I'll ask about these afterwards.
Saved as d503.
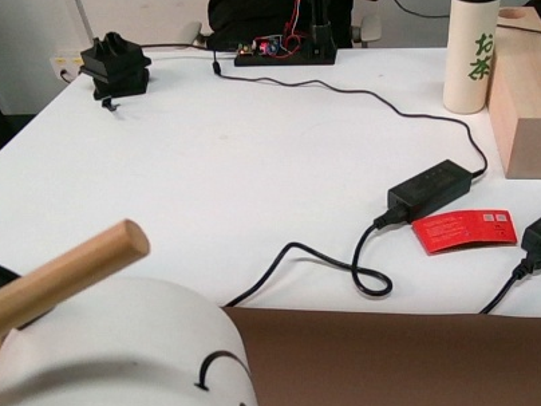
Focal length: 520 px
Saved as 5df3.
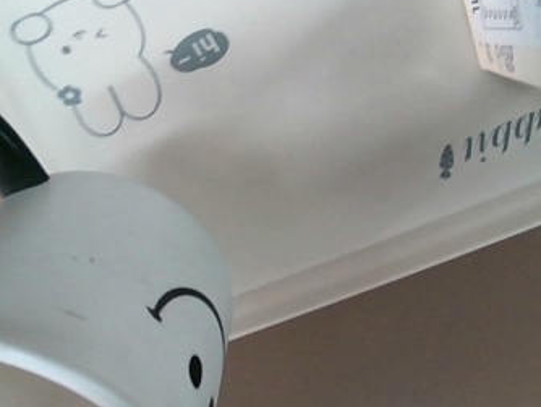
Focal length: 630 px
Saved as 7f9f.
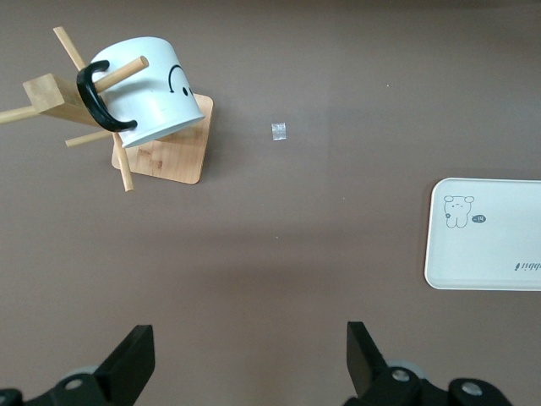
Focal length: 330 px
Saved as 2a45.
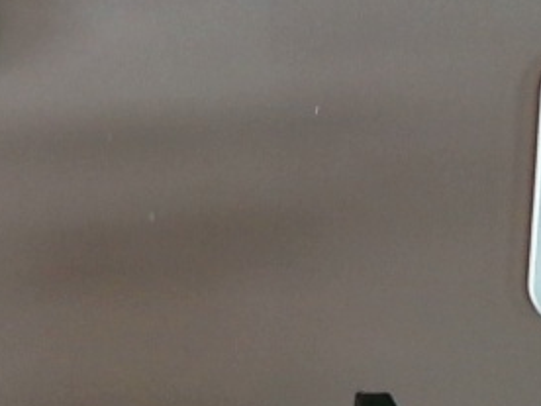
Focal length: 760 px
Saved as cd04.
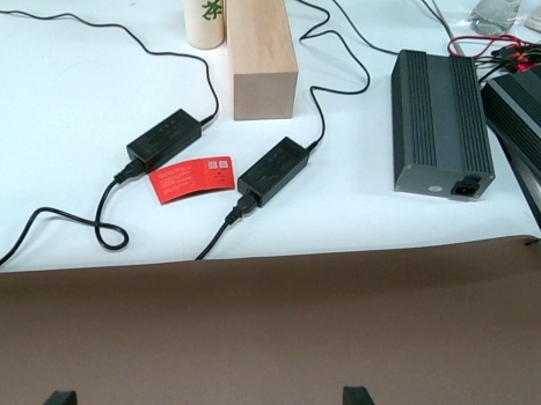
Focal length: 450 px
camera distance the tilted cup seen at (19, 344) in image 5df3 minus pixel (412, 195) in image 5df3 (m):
-0.206
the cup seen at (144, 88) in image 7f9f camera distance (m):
0.313
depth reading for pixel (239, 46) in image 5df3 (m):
0.286
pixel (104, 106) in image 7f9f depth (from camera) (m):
0.290
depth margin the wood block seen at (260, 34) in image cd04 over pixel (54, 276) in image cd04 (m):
0.161
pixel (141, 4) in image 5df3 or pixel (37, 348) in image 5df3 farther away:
pixel (141, 4) in image 5df3
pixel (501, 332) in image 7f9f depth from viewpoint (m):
0.665
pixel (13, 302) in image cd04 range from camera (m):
0.510
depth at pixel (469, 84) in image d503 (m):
0.792
